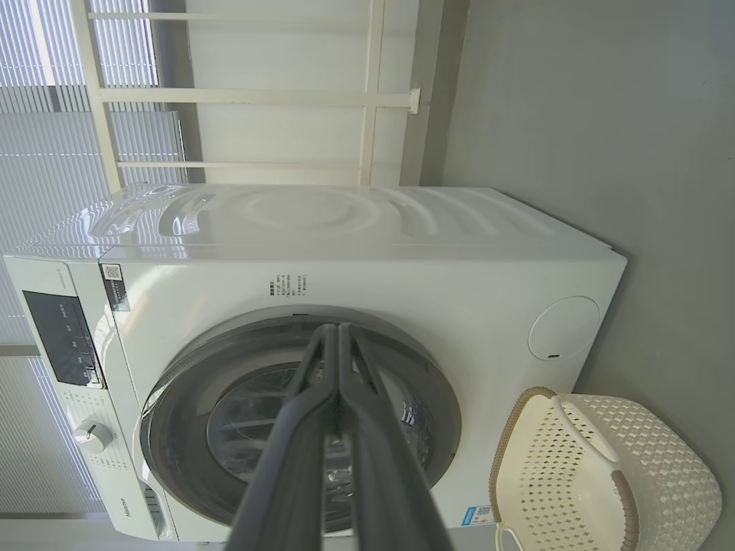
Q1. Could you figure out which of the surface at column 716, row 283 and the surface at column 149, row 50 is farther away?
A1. the surface at column 149, row 50

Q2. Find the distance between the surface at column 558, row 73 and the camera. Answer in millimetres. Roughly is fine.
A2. 670 millimetres

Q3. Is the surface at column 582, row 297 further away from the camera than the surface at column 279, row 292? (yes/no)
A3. yes

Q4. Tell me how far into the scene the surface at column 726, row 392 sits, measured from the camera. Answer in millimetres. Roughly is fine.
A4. 414 millimetres

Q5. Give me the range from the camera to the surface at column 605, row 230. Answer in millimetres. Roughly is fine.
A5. 569 millimetres

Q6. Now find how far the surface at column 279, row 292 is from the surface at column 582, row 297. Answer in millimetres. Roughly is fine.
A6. 386 millimetres

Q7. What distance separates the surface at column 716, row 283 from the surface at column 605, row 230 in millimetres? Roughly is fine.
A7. 165 millimetres

